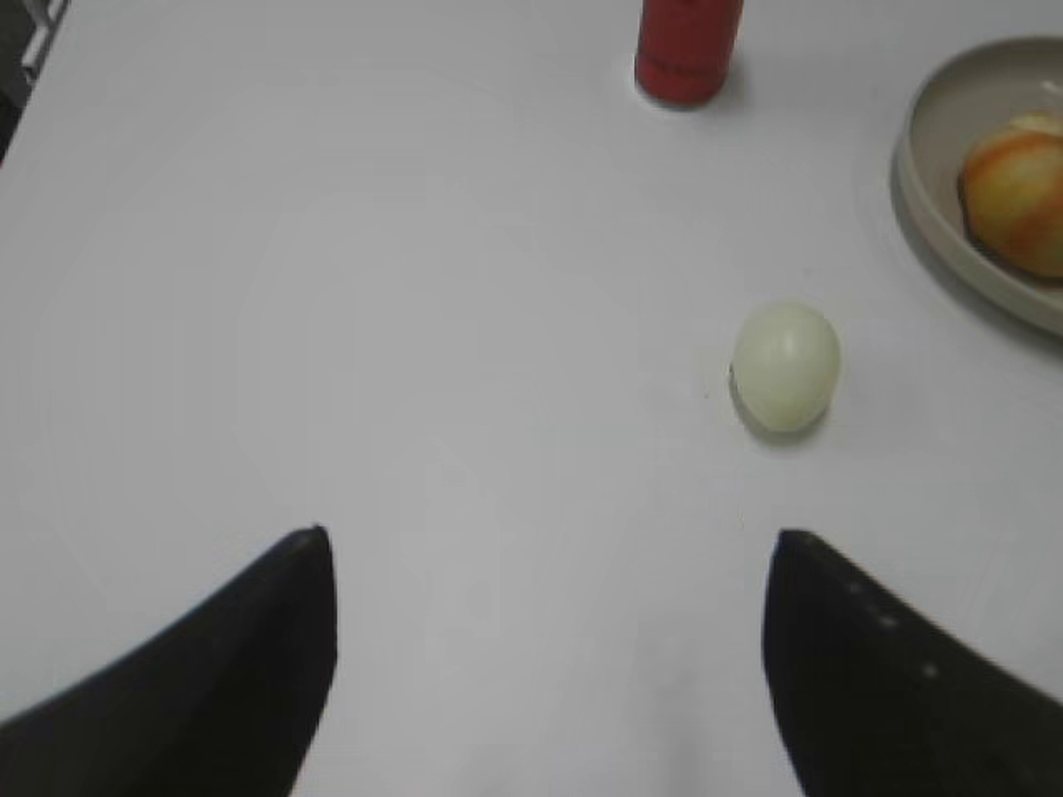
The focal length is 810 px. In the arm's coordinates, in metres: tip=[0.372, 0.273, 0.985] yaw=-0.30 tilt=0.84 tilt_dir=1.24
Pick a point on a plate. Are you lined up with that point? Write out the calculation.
Plate: pixel (940, 206)
Spot straight below the gripper: (514, 728)
Gap right in the picture ≈ 0.226 m
Gap up in the picture ≈ 0.267 m
Picture right, in the arm's axes = (cos(yaw), sin(yaw)) = (cos(-0.30), sin(-0.30)) = (0.955, -0.296)
Picture up, in the arm's axes = (-sin(yaw), cos(yaw)) = (0.296, 0.955)
Move = gap right × picture right + gap up × picture up = 0.226 × (0.955, -0.296) + 0.267 × (0.296, 0.955) = (0.295, 0.188) m
Goal = tip + move = (0.372, 0.273) + (0.295, 0.188) = (0.667, 0.461) m
Length of the move = √(0.295² + 0.188²) = 0.350 m
Lined up (within 0.02 m)? 0.350 ≥ 0.02, so no
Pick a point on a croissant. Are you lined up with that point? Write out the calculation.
Croissant: pixel (1017, 200)
Spot straight below the gripper: (514, 728)
Gap right in the picture ≈ 0.243 m
Gap up in the picture ≈ 0.244 m
Picture right, in the arm's axes = (cos(yaw), sin(yaw)) = (cos(-0.30), sin(-0.30)) = (0.955, -0.296)
Picture up, in the arm's axes = (-sin(yaw), cos(yaw)) = (0.296, 0.955)
Move = gap right × picture right + gap up × picture up = 0.243 × (0.955, -0.296) + 0.244 × (0.296, 0.955) = (0.304, 0.161) m
Goal = tip + move = (0.372, 0.273) + (0.304, 0.161) = (0.676, 0.434) m
Length of the move = √(0.304² + 0.161²) = 0.344 m
Lined up (within 0.02 m)? 0.344 ≥ 0.02, so no
